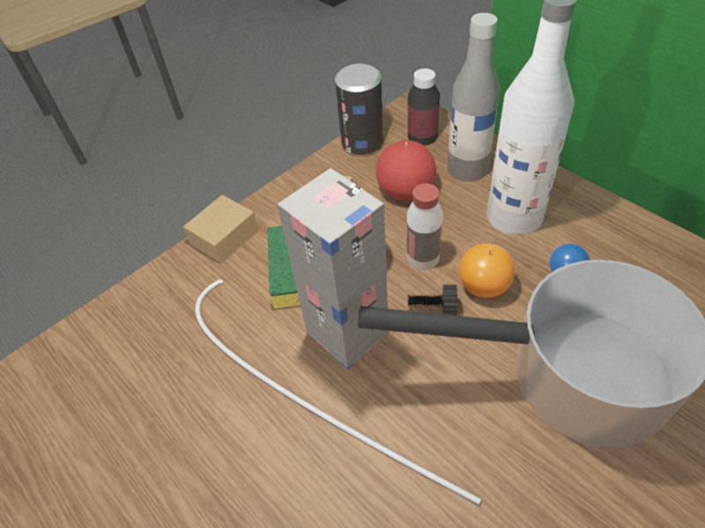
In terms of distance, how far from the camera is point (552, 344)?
0.664 metres

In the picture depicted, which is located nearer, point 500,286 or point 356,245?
point 356,245

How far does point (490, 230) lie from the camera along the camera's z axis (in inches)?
30.96

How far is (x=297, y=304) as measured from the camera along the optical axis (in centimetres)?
72.2

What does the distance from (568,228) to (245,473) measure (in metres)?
0.510

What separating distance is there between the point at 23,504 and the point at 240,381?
24.4 cm

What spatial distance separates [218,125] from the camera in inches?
83.86

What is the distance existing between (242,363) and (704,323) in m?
0.483

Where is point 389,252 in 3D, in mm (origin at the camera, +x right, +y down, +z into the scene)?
(50, -16, 773)

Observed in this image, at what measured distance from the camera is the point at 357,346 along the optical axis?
648mm

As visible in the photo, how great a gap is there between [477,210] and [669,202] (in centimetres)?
45.2

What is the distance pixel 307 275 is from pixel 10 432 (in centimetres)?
38.0

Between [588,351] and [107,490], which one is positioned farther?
[588,351]

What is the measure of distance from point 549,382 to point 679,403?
11.3cm

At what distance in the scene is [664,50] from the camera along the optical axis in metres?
0.890

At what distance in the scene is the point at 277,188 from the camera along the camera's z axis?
86.6cm

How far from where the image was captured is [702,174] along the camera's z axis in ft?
3.152

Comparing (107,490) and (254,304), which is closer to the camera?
(107,490)

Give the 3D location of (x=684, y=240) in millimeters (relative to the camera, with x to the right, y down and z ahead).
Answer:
(427, -30, 753)

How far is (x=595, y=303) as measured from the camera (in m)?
0.672

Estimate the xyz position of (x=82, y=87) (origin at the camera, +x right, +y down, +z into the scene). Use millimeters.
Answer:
(-1086, -711, 2350)

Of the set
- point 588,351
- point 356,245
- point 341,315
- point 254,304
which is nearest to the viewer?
point 356,245

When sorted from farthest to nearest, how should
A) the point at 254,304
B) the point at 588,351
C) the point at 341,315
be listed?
the point at 254,304 → the point at 588,351 → the point at 341,315
